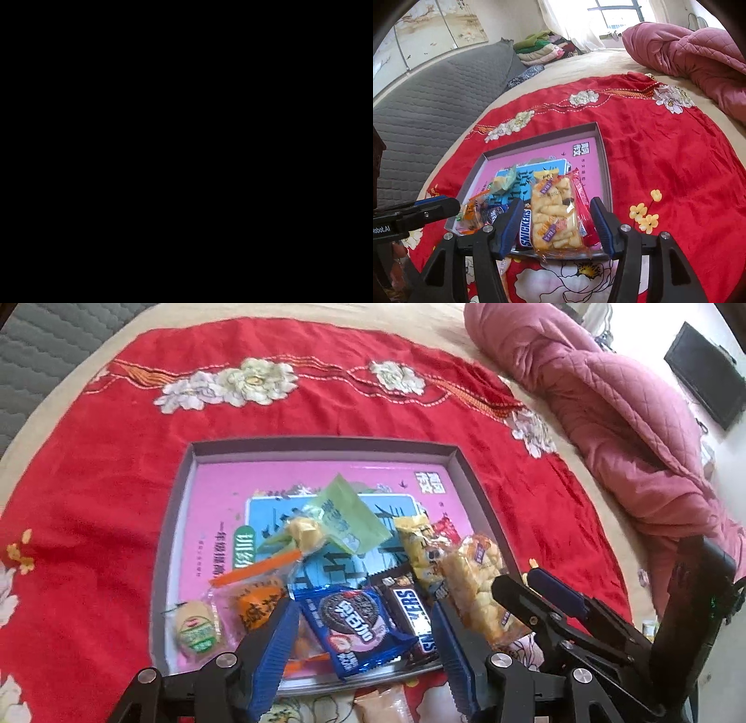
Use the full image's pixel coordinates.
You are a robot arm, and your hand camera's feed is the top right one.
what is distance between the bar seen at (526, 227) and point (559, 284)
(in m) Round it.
about 0.09 metres

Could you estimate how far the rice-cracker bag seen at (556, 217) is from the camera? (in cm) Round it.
about 13 centimetres

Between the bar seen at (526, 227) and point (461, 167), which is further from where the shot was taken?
point (461, 167)

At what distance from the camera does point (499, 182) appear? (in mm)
about 237 millimetres

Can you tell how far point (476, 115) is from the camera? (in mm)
about 843 millimetres

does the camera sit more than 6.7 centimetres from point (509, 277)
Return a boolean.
true

